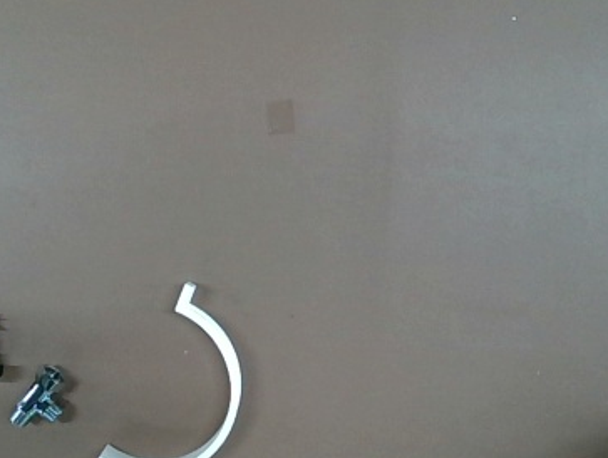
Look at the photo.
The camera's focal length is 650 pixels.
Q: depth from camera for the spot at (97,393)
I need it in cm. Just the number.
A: 57
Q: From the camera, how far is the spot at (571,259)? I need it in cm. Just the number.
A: 58
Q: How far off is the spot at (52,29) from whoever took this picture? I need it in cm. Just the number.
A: 56
